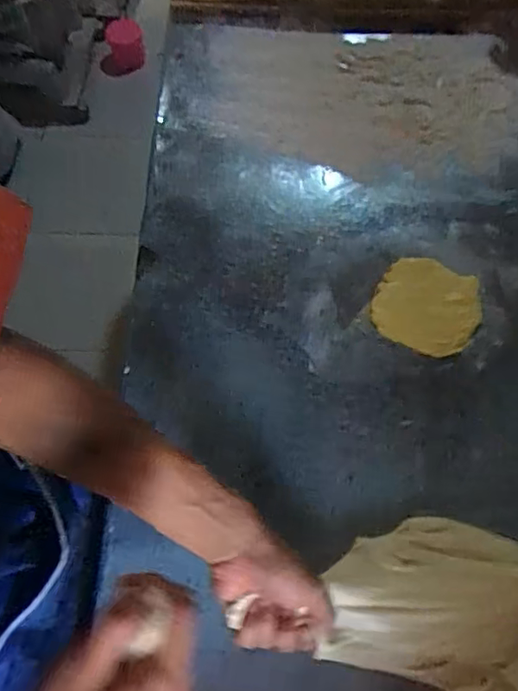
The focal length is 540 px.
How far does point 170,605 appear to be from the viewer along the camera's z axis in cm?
30.6

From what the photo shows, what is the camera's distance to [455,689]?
1.537 ft

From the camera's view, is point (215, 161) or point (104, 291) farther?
point (104, 291)

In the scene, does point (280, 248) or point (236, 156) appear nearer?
point (280, 248)

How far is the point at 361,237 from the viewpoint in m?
0.648

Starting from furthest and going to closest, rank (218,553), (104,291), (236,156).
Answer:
(104,291)
(236,156)
(218,553)

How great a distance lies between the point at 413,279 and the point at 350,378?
0.142m

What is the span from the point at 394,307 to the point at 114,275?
1352 mm

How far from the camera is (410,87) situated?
0.750 meters

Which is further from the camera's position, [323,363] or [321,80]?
[321,80]

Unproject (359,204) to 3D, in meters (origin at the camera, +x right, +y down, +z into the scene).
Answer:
(0.124, -0.173, 0.661)

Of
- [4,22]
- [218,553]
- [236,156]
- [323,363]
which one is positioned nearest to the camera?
[218,553]

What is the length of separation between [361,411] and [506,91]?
52.1cm

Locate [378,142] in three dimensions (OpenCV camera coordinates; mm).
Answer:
(158, -267, 708)

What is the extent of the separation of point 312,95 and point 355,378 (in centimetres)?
41.4

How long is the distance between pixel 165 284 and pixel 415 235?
305 millimetres

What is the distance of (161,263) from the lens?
63.9 cm

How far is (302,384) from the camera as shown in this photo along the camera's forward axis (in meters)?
0.584

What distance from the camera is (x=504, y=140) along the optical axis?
2.380ft

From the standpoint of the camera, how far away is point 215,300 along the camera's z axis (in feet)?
2.021

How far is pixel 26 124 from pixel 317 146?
1.942 meters

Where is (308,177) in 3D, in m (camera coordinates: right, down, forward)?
(0.063, -0.213, 0.682)

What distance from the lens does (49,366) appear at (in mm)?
415
